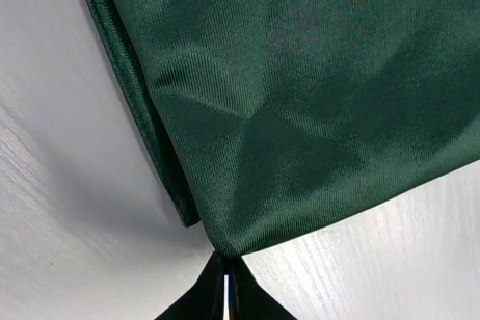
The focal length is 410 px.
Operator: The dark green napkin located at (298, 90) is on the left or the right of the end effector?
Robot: Right.
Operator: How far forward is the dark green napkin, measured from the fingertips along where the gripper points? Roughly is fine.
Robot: 1in.
